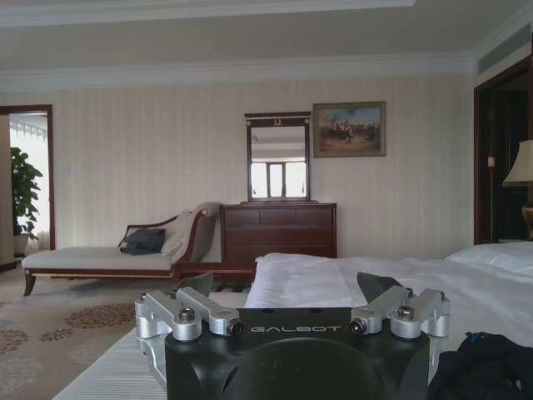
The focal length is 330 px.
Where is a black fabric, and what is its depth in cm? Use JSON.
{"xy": [145, 241], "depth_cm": 325.4}
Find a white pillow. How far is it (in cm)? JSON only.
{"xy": [513, 256], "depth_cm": 143.3}
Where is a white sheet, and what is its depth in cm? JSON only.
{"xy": [493, 300], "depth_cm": 94.8}
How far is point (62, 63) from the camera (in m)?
3.660
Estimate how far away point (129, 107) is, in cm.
379.9
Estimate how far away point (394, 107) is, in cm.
361.3
